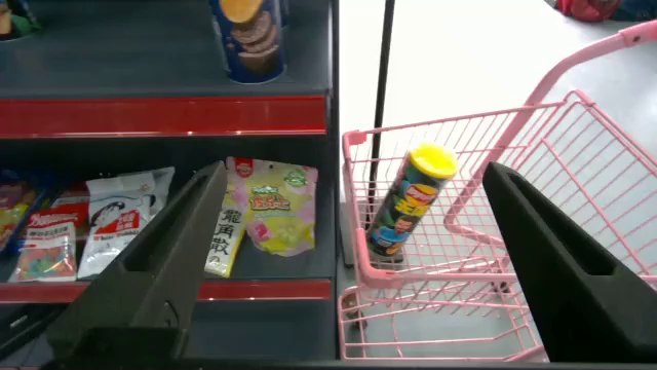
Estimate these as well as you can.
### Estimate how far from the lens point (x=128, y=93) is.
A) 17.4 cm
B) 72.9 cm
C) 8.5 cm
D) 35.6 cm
D

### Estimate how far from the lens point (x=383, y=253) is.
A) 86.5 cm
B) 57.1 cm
B

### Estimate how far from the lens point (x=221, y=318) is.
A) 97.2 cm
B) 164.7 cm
A

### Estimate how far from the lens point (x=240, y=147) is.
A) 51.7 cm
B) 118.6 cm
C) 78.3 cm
C

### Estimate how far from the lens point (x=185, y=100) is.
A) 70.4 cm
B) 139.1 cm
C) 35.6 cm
C

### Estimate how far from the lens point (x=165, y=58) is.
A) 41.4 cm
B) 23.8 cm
A

